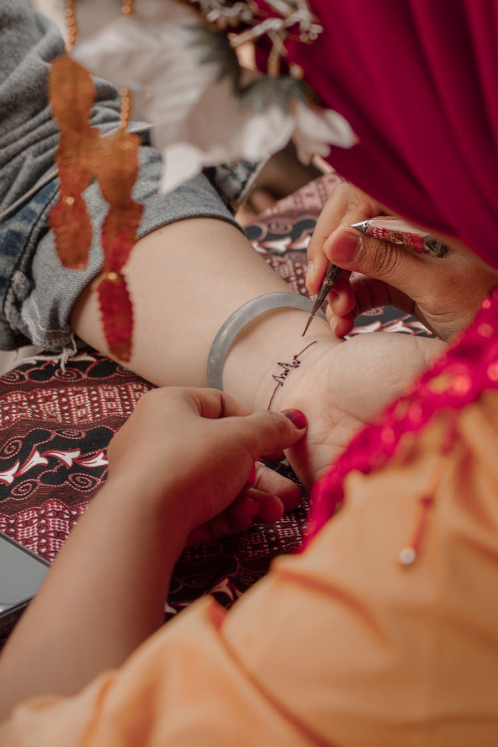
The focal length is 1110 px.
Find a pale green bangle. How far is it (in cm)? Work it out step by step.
Pixel: (242, 323)
Edge pixels: (208, 362), (299, 293)
Span in the image = √((299 - 208)² + (362 - 293)²) = 114 px
Real span ≈ 6.0 cm
Depth = focal length · real span / span in the image = 1110 · 6.0 / 114 = 58.4 cm
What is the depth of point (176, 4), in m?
0.373
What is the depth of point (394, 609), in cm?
36.4
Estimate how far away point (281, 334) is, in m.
0.585
